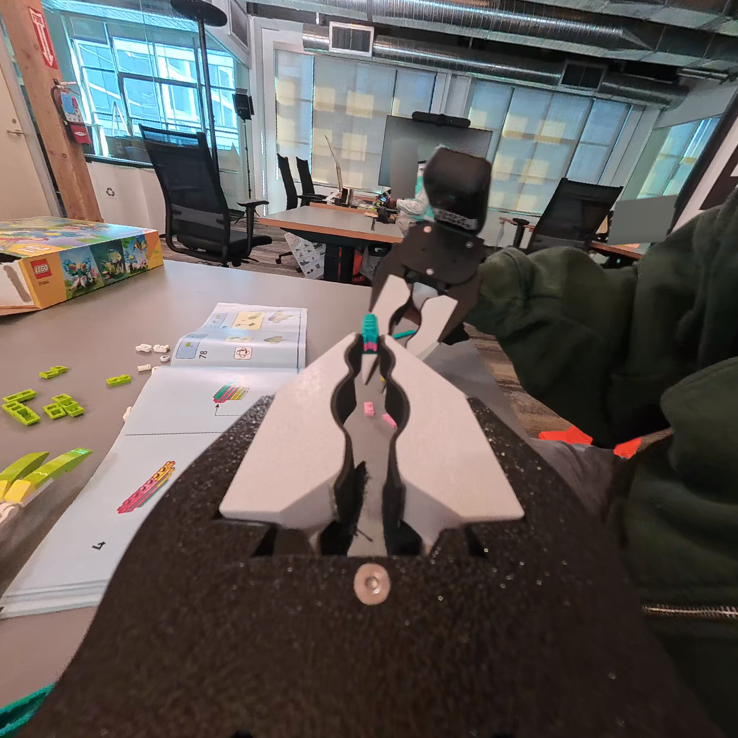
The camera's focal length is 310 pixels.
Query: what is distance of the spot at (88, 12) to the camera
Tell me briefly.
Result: That's 386 cm.
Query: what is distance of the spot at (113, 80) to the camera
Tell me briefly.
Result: That's 431 cm.
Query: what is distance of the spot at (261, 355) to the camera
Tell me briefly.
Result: That's 32 cm.
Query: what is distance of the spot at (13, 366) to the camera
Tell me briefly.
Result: That's 27 cm.
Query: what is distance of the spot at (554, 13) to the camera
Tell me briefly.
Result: That's 375 cm.
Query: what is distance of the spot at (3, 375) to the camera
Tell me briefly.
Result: That's 26 cm.
